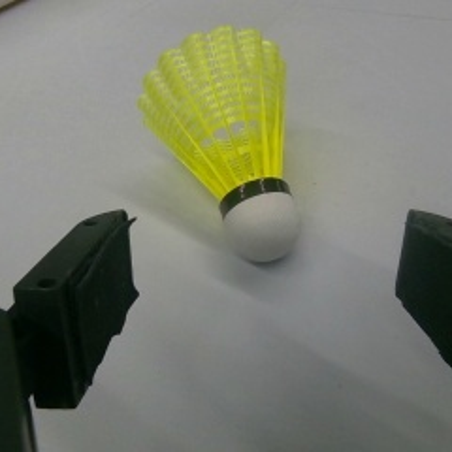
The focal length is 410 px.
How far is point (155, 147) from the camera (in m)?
0.206
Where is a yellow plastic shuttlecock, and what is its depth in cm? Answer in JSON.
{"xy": [211, 98], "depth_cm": 14.8}
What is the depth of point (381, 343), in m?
0.125
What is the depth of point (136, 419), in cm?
12.0
